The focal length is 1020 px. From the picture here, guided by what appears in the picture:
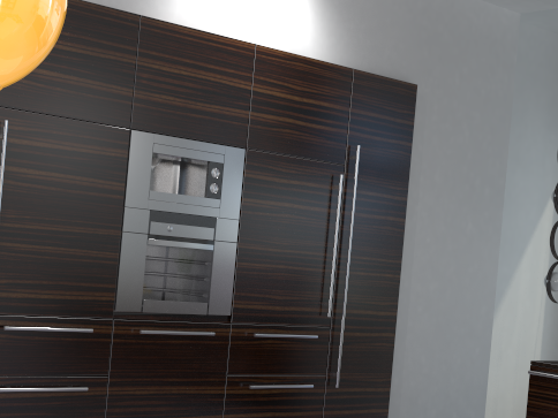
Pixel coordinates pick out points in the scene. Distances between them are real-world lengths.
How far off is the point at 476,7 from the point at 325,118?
1.71m

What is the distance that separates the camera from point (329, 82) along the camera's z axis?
20.6 ft

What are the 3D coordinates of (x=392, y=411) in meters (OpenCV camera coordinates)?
(0.75, 1.35, 6.83)

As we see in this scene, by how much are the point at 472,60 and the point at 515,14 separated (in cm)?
60

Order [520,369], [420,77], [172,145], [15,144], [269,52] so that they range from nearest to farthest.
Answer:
[15,144] < [172,145] < [269,52] < [420,77] < [520,369]

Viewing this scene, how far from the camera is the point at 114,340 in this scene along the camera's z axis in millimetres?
5278

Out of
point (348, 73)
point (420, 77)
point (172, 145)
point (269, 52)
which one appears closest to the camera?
point (172, 145)

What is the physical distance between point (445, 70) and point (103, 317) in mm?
3133

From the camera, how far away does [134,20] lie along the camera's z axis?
5.32 m

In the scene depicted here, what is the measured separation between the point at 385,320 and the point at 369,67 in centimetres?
162

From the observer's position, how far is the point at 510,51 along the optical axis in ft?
24.8

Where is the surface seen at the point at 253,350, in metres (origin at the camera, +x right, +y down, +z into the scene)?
(-0.15, 0.82, 5.92)

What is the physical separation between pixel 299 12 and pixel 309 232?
131 cm

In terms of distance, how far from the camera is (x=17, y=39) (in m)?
1.54

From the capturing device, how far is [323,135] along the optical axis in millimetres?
6256

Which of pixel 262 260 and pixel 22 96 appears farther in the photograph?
pixel 262 260

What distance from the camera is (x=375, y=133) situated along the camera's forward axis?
656 cm

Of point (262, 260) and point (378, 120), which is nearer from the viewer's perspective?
point (262, 260)

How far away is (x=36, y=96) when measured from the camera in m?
4.94

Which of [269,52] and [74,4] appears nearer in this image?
[74,4]

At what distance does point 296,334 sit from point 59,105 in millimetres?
2076

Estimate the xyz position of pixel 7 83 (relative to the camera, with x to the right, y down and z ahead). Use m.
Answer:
(-0.44, -0.20, 1.62)

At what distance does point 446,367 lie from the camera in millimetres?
7196
